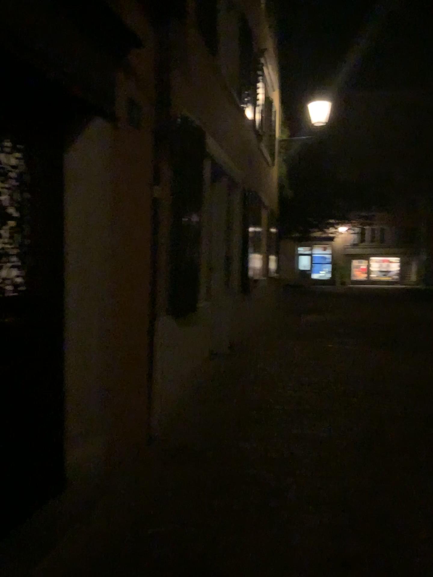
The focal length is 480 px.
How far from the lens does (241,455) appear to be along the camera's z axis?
10.4 ft

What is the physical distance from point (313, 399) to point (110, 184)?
2.79 meters

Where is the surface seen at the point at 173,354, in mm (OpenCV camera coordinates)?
(-324, 554, 3721)

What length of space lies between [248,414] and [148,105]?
97.7 inches

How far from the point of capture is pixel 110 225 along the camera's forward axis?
104 inches

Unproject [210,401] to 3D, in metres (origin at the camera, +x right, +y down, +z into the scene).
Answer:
(-0.05, 1.05, 4.25)

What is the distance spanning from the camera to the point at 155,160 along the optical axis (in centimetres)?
318

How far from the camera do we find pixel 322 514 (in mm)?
2510

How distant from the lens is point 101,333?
2635mm

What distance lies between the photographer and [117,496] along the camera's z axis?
2.58 m

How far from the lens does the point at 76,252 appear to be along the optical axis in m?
2.57

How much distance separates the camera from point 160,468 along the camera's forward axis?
294 centimetres

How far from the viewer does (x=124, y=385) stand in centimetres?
279

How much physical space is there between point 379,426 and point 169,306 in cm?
189

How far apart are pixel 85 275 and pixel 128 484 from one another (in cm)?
120

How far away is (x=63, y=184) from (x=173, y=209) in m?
1.09

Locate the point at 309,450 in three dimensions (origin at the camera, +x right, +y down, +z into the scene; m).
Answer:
(0.64, 1.15, 3.28)
